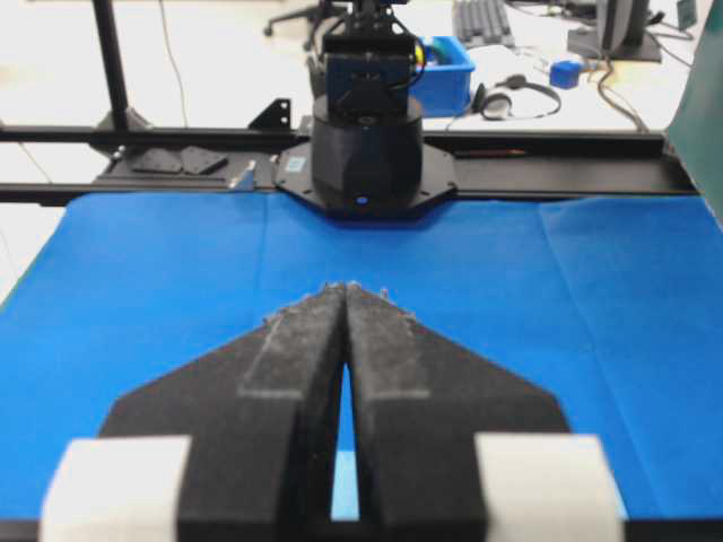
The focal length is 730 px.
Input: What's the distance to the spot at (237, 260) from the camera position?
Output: 68.4 centimetres.
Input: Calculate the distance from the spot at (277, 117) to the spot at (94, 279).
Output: 35.9 centimetres.
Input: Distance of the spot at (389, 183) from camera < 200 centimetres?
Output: Yep.
